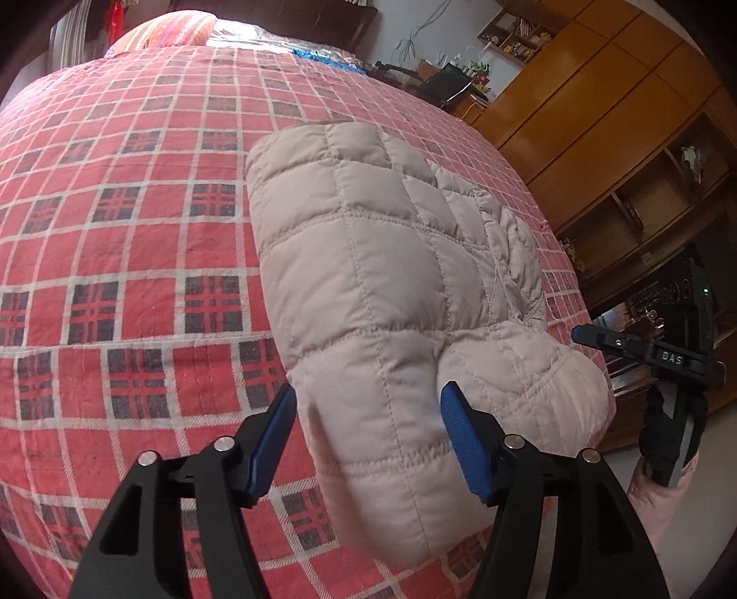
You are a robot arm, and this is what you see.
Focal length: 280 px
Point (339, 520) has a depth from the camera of 4.5 in.
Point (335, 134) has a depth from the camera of 6.3 in.
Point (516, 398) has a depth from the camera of 5.5 in.
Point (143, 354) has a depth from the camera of 5.3 in.
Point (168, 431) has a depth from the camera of 5.0 in.
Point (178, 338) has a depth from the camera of 5.9 in.
